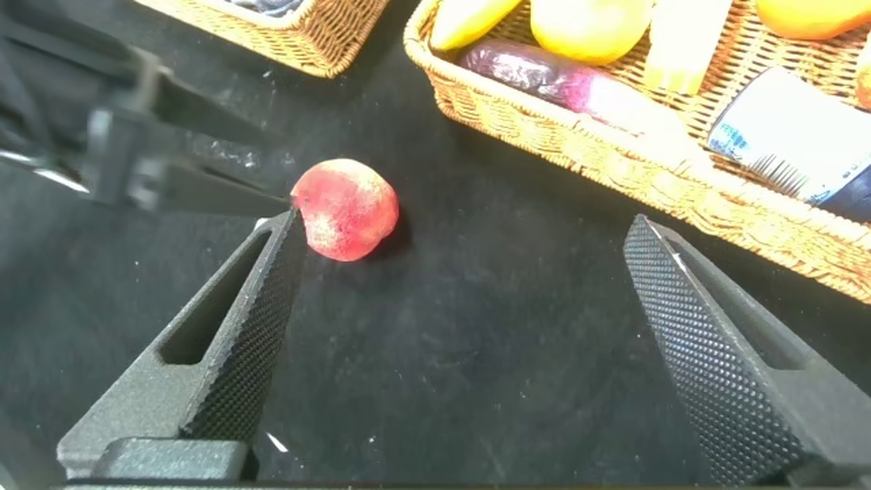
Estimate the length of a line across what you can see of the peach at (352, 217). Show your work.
Physical size ≈ 6.8 cm
Edge pixels: (306, 171), (379, 244)
Apparent size = √((379 − 306)² + (244 − 171)²) = 103 px
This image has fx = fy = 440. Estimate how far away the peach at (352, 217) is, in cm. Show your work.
Distance = focal length × physical size ÷ apparent size = 440 × 6.8 ÷ 103 = 29.0 cm
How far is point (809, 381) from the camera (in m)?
0.070
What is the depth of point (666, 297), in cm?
10.0
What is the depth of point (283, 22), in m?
0.329
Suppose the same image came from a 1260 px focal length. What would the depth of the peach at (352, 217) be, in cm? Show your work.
Distance = focal length × physical size ÷ apparent size = 1260 × 6.8 ÷ 103 = 83.2 cm
